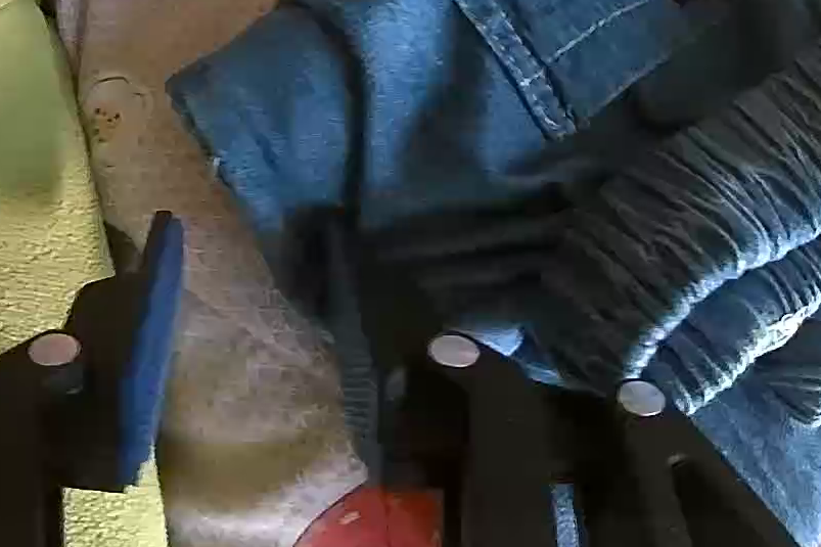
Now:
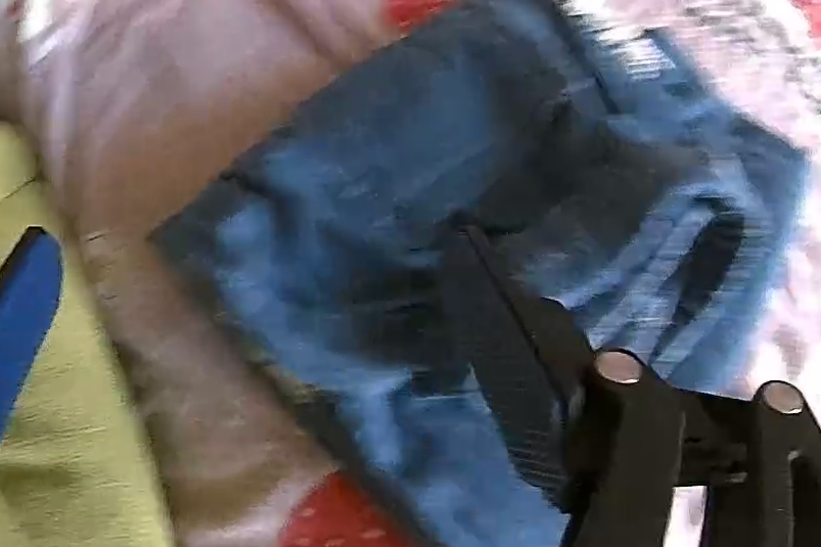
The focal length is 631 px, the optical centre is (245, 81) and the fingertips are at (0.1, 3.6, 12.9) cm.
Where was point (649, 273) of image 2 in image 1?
out of view
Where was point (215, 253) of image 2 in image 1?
[265, 111]
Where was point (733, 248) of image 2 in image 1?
out of view
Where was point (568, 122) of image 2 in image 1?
out of view
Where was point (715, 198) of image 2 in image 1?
out of view
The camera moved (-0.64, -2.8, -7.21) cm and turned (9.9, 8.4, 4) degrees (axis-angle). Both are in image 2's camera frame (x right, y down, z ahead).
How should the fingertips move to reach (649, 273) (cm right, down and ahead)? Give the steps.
Same point in image 1: out of view, so can't triangulate
Depth ≈ 16.0 cm
Right of the camera ≈ 12.6 cm
Down from the camera ≈ 6.0 cm
From the fingertips = (right, down, depth) - fingertips = (12.6, 6.0, 16.0) - (0.1, 3.6, 12.9) = (12.5, 2.4, 3.1) cm
Between the fingers? no
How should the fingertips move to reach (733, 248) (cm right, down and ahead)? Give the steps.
Same point in image 1: out of view, so can't triangulate
Depth ≈ 16.3 cm
Right of the camera ≈ 16.8 cm
Down from the camera ≈ 5.8 cm
From the fingertips = (right, down, depth) - fingertips = (16.8, 5.8, 16.3) - (0.1, 3.6, 12.9) = (16.7, 2.2, 3.4) cm
Between the fingers? no
